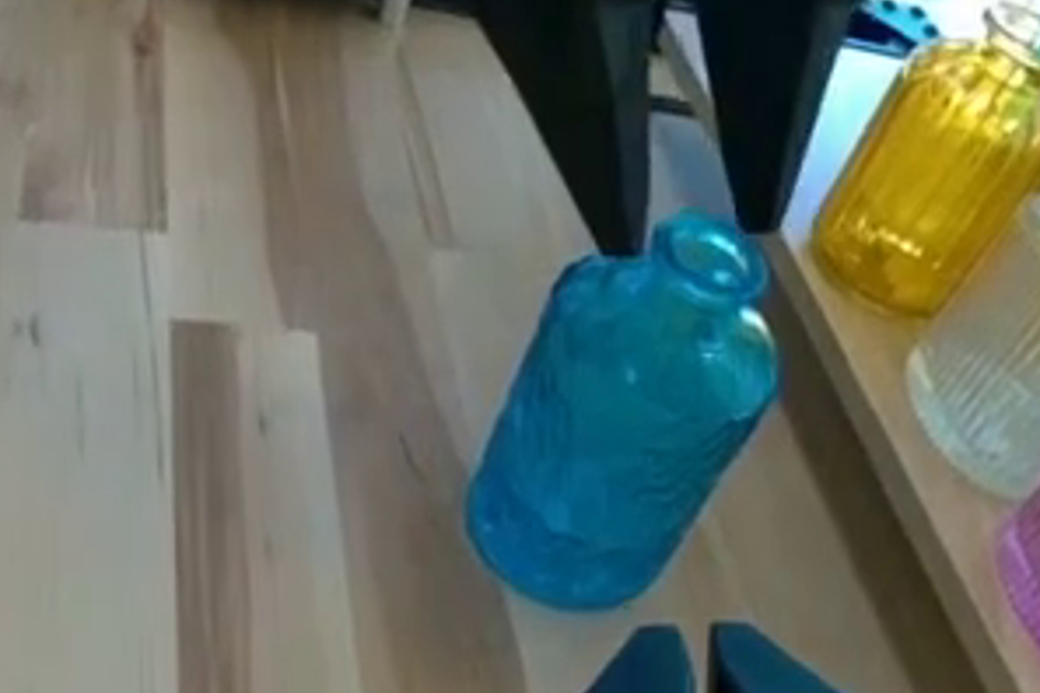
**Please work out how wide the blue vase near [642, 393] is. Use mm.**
About 55 millimetres.

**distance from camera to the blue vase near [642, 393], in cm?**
About 26.1 centimetres.

